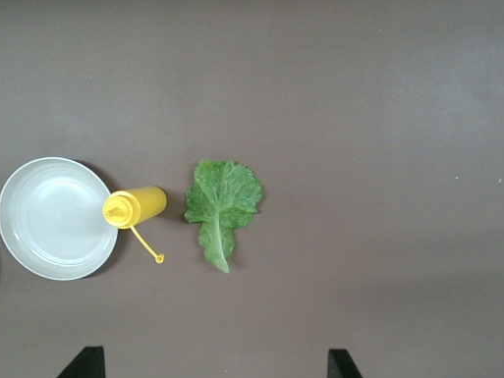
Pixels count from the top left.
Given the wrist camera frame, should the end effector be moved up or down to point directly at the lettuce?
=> up
